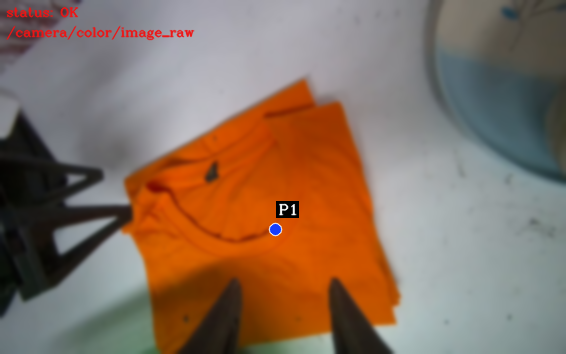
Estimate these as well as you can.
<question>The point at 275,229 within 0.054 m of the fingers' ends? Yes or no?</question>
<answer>No.</answer>
